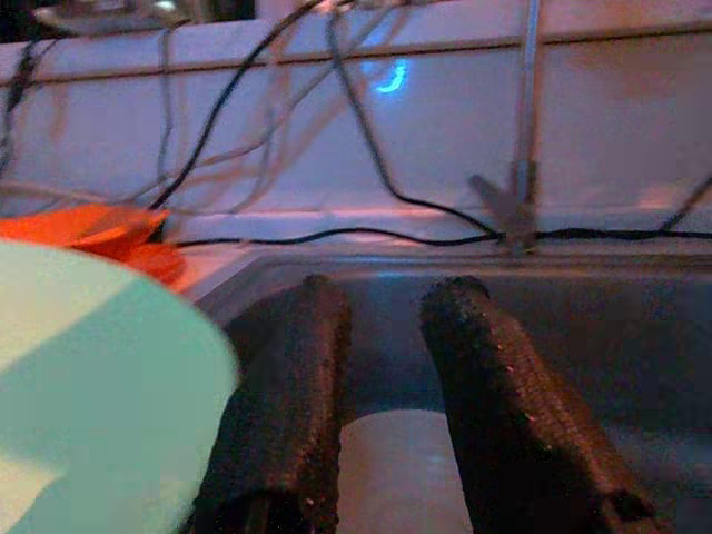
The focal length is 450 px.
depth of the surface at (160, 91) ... 0.489 m
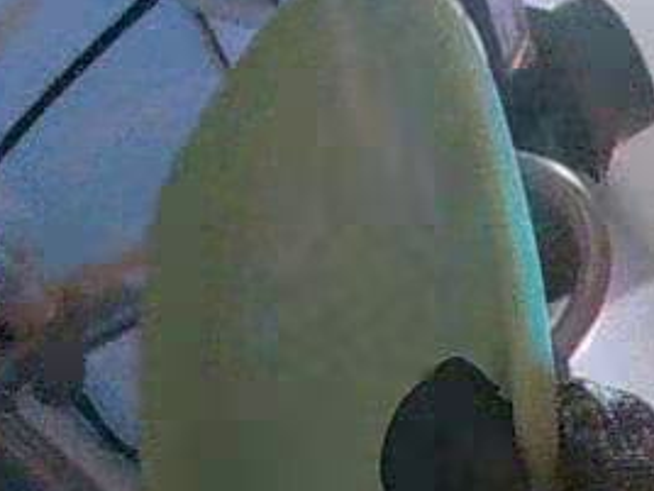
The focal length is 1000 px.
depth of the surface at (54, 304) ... 0.591 m
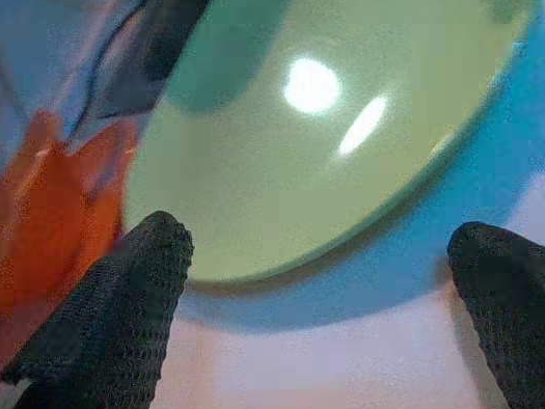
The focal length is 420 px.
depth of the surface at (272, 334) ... 0.143 m
